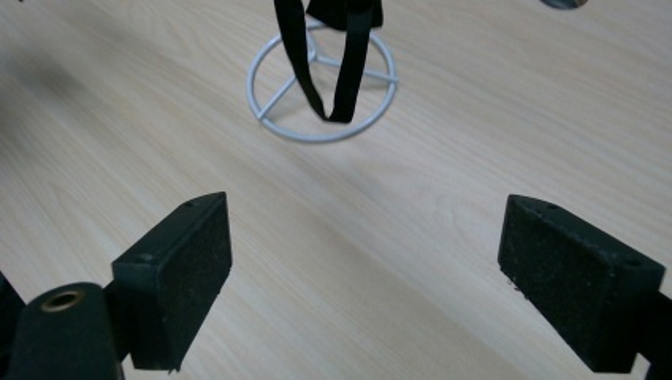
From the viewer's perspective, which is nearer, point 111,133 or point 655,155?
point 655,155

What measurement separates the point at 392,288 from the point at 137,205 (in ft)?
0.703

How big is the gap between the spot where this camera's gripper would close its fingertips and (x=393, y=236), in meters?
0.148

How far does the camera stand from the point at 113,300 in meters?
0.064

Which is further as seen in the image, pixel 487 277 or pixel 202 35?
pixel 202 35

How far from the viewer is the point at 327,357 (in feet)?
0.741

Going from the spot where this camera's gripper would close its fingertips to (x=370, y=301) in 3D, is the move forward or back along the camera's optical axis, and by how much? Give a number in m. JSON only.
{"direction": "forward", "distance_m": 0.125}

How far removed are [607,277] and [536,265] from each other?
0.020 m

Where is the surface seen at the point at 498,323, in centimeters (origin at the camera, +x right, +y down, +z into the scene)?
(10.7, 8.8, 22.5)

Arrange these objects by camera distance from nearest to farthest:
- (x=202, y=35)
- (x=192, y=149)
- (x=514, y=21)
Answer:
(x=192, y=149) < (x=514, y=21) < (x=202, y=35)

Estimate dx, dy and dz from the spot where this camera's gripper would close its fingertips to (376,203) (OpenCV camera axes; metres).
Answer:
(0.023, 0.004, 0.152)

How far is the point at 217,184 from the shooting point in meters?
0.282

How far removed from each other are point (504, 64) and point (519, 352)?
23.6 centimetres

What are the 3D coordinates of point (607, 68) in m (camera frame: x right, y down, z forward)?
(0.235, -0.104, 0.295)

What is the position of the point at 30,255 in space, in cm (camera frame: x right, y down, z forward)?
(-24.2, 5.3, 27.2)

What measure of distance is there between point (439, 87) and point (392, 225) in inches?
5.27

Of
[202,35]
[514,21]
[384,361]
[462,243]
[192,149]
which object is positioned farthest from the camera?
[202,35]

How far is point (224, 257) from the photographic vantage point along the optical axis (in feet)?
0.302

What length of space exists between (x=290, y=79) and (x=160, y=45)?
0.159 meters

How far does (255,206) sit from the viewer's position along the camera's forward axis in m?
0.272

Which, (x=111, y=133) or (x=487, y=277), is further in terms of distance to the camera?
(x=111, y=133)

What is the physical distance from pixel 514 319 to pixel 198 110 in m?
0.303

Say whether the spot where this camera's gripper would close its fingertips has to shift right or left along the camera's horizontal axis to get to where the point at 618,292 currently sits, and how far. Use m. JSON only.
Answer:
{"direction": "right", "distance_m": 0.044}

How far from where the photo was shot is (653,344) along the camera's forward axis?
0.210ft

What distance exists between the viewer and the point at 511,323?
0.225 meters

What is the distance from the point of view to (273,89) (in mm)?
315

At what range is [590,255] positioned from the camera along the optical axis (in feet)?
0.224
